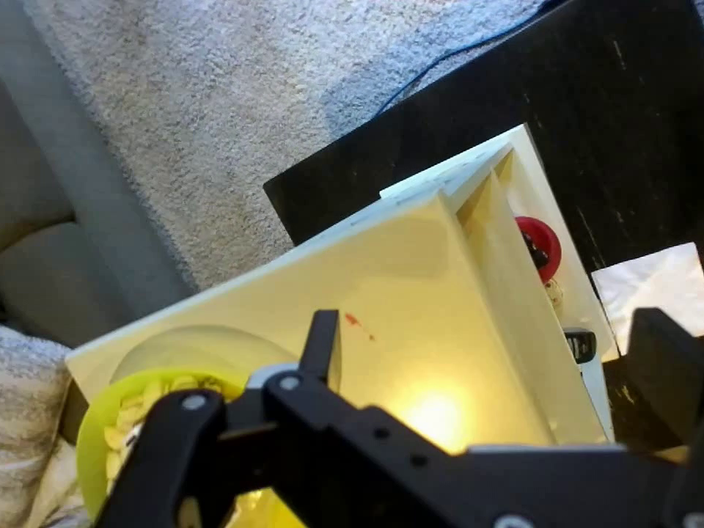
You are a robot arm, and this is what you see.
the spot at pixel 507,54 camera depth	35 in
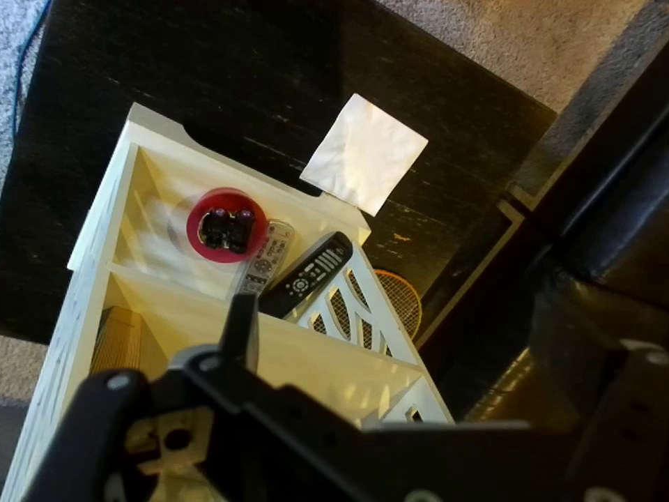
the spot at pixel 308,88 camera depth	32 in
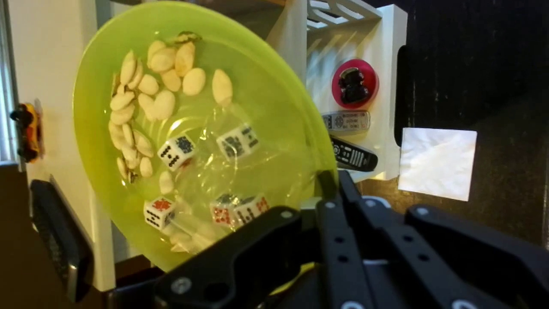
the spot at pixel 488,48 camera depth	27 in
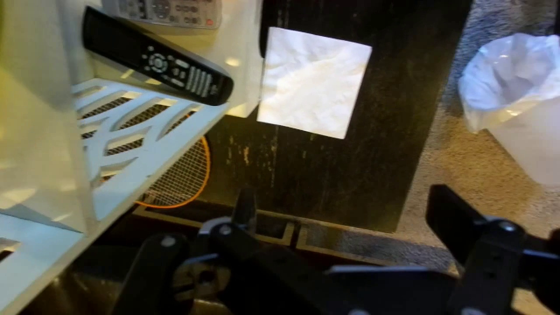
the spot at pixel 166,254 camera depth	4 in
